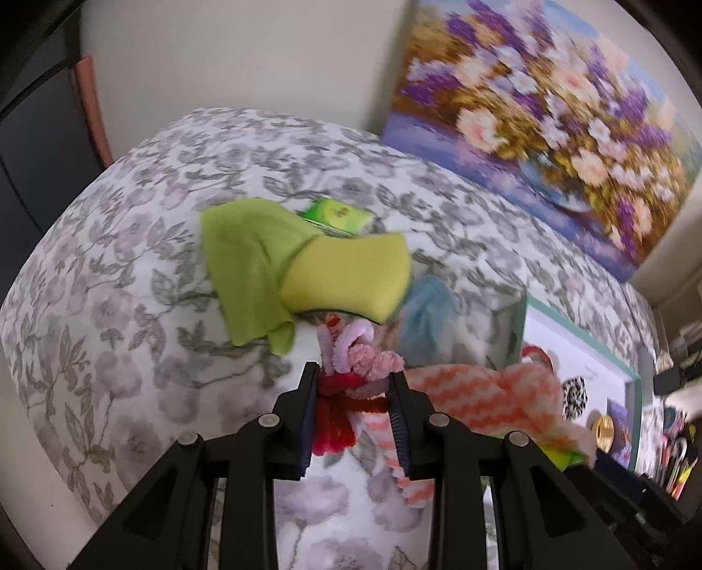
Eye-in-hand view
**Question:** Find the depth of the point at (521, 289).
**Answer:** 0.293 m

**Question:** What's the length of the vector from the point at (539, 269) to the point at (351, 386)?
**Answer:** 0.353 m

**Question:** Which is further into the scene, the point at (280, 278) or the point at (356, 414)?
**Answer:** the point at (280, 278)

